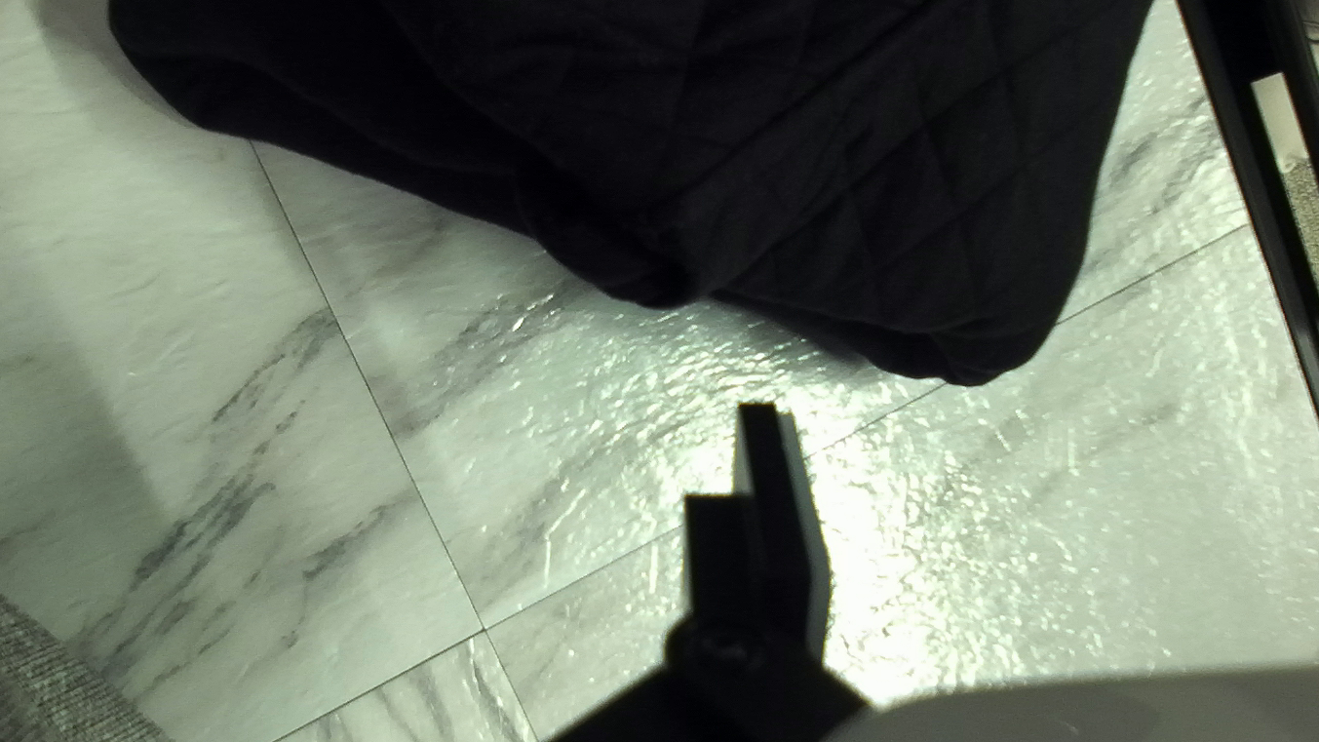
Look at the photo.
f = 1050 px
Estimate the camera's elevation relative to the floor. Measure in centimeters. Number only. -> 28.0
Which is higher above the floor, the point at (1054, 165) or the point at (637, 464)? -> point at (1054, 165)
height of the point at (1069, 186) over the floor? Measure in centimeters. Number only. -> 7.8
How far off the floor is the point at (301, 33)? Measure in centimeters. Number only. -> 6.6
